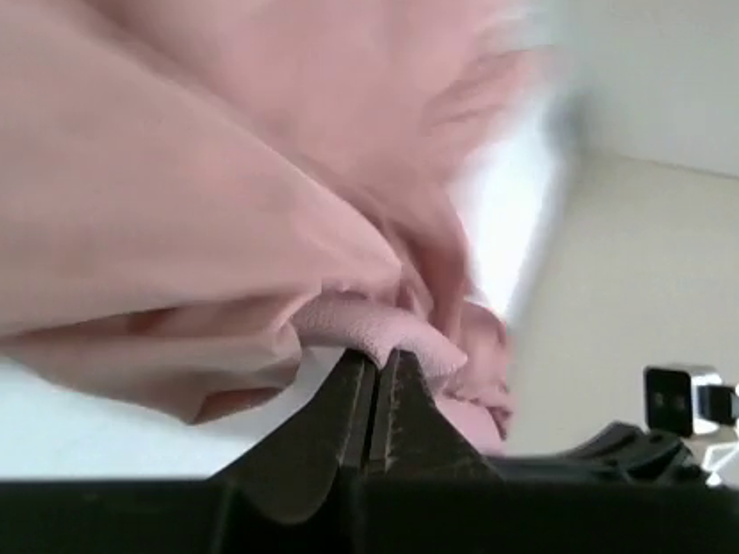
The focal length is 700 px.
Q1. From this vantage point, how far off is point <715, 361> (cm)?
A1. 73.9

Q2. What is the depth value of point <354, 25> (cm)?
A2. 32.4

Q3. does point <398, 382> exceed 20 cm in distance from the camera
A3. No

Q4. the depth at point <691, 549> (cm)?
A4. 3.1

